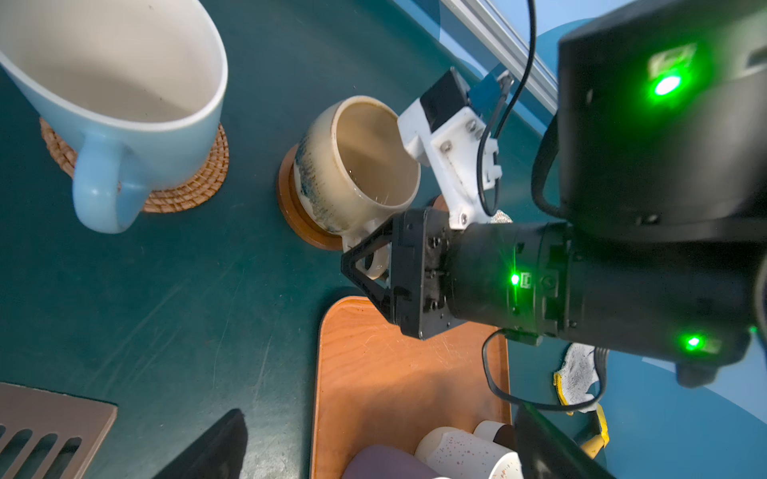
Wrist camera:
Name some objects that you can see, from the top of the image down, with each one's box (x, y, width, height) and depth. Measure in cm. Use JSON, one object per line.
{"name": "woven wicker coaster", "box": [40, 118, 189, 95], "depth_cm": 21.4}
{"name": "round wooden coaster", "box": [276, 144, 66, 107], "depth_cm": 24.8}
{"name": "white speckled cup", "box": [415, 427, 108, 52], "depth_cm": 26.4}

